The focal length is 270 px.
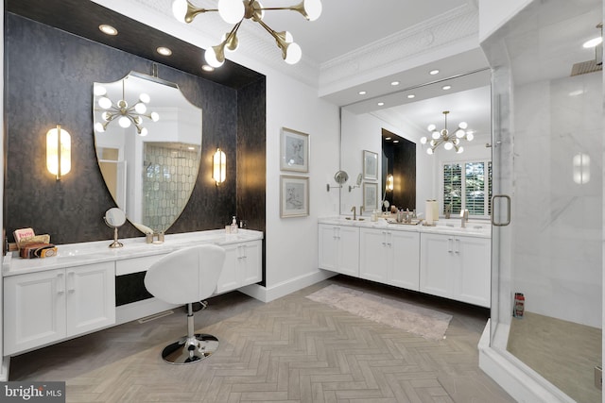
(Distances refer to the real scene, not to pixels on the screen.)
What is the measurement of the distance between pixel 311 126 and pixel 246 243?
1932 millimetres

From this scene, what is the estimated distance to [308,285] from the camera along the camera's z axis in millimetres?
3930

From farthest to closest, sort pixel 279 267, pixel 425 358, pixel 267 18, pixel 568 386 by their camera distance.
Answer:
pixel 279 267 → pixel 267 18 → pixel 425 358 → pixel 568 386

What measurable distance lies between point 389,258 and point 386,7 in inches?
108

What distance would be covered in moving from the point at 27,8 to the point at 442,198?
14.3ft

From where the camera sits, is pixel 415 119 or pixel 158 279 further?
pixel 415 119

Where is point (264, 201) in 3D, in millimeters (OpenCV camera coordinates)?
(-477, 0, 3398)

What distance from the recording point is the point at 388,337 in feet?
8.25

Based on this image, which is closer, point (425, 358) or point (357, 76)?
point (425, 358)

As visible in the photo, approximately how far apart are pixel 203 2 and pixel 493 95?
2793 millimetres

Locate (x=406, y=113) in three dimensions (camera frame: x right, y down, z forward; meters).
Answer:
(1.45, -1.23, 3.82)

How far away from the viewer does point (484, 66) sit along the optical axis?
9.89ft

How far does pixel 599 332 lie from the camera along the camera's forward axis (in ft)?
5.53

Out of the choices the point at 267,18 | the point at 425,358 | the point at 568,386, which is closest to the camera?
the point at 568,386

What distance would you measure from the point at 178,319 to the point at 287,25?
133 inches

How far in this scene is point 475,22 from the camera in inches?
105

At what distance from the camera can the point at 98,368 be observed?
6.70ft

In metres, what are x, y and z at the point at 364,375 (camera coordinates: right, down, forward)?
(0.45, 1.27, 1.98)

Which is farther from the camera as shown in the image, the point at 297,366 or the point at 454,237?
the point at 454,237

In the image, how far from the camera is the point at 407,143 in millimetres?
3746

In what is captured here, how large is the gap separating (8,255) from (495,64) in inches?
164

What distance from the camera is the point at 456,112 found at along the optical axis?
3328 mm

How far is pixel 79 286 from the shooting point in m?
2.07
